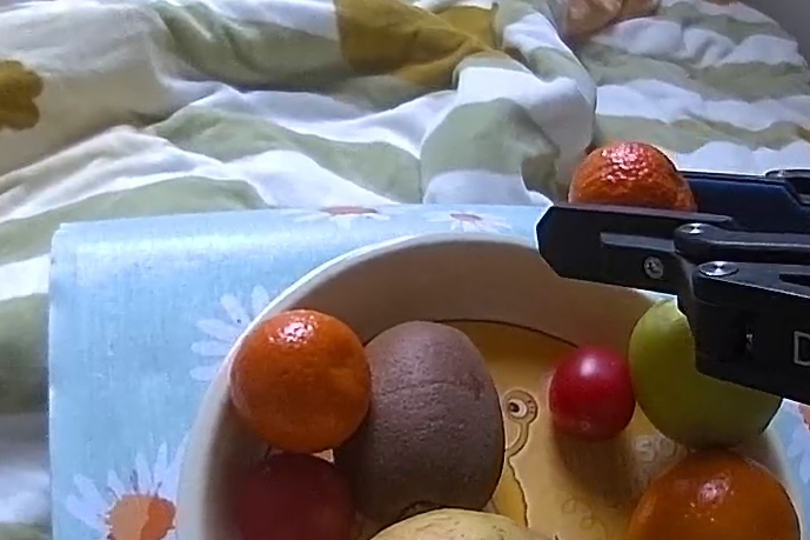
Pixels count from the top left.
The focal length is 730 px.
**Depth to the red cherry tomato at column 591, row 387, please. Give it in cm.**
22.1 centimeters

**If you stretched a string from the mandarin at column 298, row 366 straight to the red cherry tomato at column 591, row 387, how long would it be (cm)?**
10.3 centimeters

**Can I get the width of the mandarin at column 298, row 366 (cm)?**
3.5 centimeters

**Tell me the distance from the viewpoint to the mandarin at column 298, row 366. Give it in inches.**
7.0 inches

